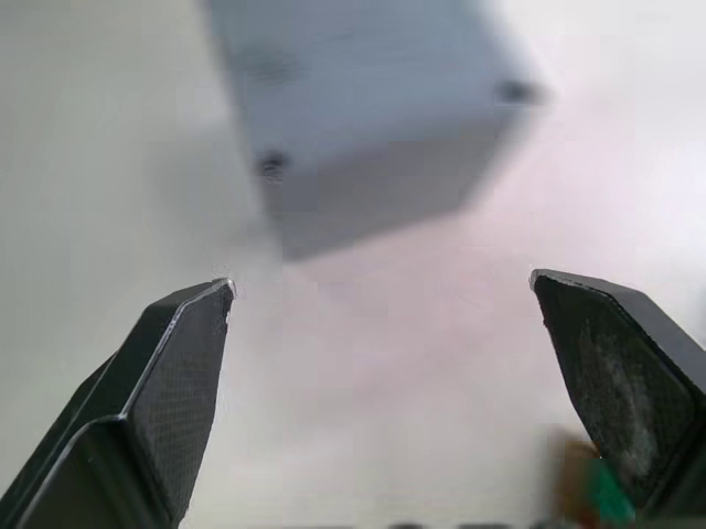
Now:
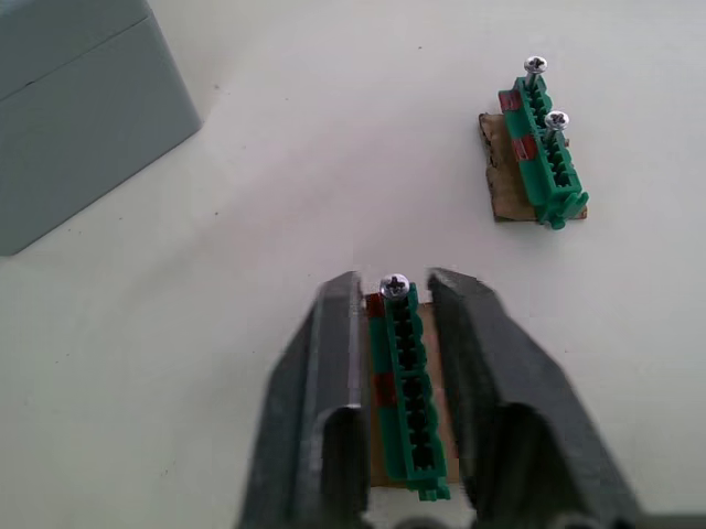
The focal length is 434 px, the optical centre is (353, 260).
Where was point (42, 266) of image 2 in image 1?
[312, 280]
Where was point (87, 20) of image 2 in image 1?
[471, 140]
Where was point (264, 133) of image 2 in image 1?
[522, 230]
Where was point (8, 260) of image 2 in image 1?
[285, 263]
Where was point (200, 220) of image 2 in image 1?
[449, 293]
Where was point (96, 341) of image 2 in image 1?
[346, 367]
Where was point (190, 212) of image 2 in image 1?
[442, 281]
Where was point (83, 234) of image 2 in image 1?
[349, 264]
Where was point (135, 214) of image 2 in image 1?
[395, 263]
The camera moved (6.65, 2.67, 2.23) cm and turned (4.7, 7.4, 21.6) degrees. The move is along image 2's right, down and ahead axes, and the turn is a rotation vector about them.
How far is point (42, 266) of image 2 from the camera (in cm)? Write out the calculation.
Match in image 1: (312, 280)
Lens distortion: small
Without the rotation = (312, 280) rotated by (-4.7, -7.4, -21.6) degrees = (273, 341)
Parallax in x = 273 - 42 = 231 px
Pixels from centre = 273 - 353 = -80 px
Depth = (focal length × move right - pixels from centre × move ahead) / parallax = (434 × 6.65 - (-80) × 2.23) / 231 = (2886.1 - (-178.4)) / 231 = 3064.5 / 231 = 13.3 cm
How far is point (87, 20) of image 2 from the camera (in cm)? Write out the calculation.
Match in image 1: (471, 140)
Lens distortion: small
Without the rotation = (471, 140) rotated by (-4.7, -7.4, -21.6) degrees = (369, 156)
Parallax in x = 369 - 87 = 282 px
Pixels from centre = 369 - 353 = 16 px
Depth = (focal length × move right - pixels from centre × move ahead) / parallax = (434 × 6.65 - 16 × 2.23) / 282 = (2886.1 - 35.68) / 282 = 2850.42 / 282 = 10.1 cm
